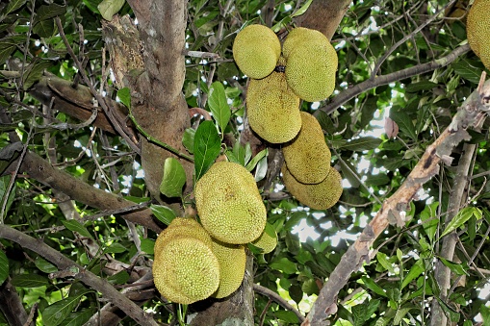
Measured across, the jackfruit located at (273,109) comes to 0.24 metres.
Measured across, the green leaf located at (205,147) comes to 0.09 metres.
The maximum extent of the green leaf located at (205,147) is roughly 0.20 metres.
